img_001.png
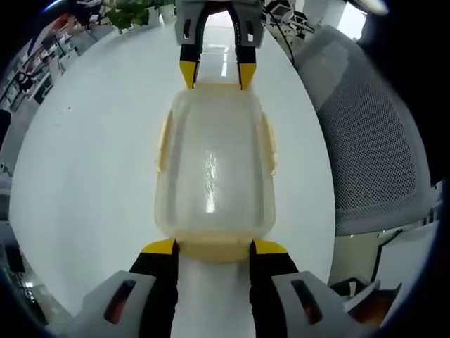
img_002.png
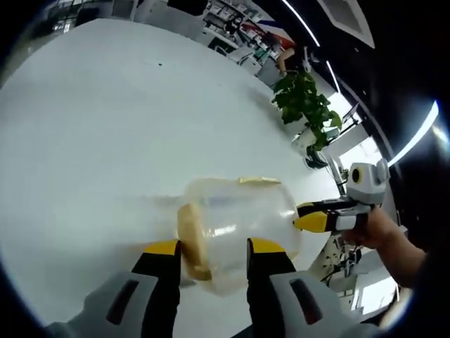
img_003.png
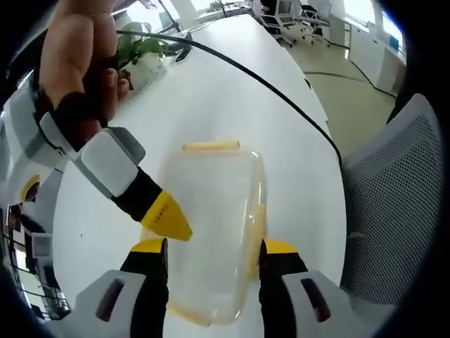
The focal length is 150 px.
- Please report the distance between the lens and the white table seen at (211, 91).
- ~31.1cm
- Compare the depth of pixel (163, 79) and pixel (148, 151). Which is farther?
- Pixel (163, 79)
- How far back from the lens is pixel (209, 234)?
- ~18.7cm
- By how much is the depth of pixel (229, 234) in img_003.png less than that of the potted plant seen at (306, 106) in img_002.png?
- 31.8cm
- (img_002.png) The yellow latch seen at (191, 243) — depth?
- ~9.7cm
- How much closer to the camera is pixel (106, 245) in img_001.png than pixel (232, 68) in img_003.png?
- 20.0cm
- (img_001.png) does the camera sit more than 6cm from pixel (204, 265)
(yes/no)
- Yes
